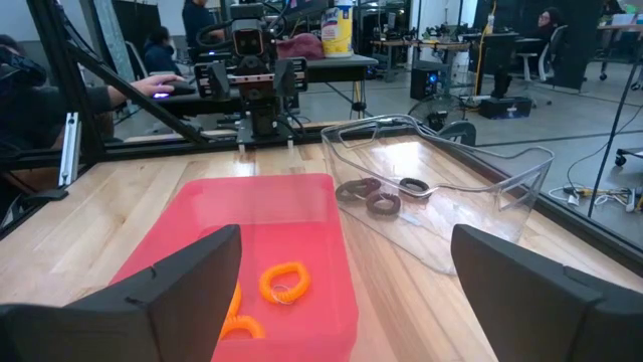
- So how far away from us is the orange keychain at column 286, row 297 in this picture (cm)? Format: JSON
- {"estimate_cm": 31.7}
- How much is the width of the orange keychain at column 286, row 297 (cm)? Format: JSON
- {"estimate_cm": 5.2}
